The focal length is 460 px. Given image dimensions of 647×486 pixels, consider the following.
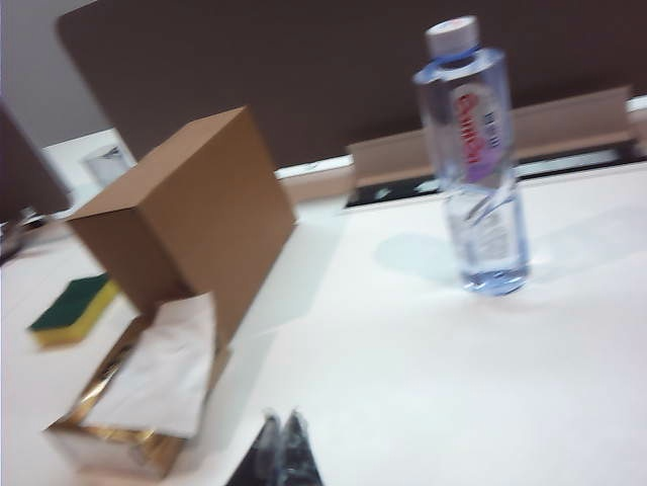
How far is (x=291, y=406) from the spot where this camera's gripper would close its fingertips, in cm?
31.2

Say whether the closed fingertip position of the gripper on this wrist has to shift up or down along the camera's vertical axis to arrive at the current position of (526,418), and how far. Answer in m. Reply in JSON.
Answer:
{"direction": "down", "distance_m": 0.084}

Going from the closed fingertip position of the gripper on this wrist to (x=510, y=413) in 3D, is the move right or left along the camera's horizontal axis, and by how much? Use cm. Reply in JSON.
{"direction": "right", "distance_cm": 13.6}

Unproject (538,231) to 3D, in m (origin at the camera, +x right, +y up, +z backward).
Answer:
(0.216, 0.011, -0.476)

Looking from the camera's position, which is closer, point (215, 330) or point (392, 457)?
point (392, 457)

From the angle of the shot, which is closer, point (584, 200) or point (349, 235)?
point (584, 200)

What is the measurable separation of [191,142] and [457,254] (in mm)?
307

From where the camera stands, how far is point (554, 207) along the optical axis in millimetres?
502

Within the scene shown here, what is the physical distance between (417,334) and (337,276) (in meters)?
0.136

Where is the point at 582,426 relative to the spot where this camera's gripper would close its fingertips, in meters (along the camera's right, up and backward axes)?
(0.174, -0.083, -0.205)

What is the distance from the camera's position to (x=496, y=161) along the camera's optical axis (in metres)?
0.348

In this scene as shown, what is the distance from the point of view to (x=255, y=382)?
1.400 ft

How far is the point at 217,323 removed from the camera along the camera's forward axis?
46.7cm

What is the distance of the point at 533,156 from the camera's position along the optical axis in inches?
23.98

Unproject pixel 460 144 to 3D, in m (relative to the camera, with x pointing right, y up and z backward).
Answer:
(0.098, 0.072, -0.343)

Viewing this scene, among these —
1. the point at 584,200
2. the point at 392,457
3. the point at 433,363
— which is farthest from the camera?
the point at 584,200

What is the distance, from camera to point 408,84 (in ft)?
2.121

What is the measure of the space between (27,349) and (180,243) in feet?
1.104

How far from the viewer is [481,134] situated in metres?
0.335

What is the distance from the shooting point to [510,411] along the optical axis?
0.325 metres

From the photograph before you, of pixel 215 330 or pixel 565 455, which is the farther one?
pixel 215 330

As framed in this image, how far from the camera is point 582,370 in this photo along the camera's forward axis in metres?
0.333

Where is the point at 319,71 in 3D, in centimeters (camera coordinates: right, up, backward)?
(-1.3, 24.5, -66.3)

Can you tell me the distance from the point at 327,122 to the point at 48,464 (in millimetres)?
547

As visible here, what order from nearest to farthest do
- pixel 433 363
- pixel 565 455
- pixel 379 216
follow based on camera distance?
pixel 565 455 → pixel 433 363 → pixel 379 216

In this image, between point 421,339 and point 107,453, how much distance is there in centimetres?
27.2

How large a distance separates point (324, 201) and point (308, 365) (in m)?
0.315
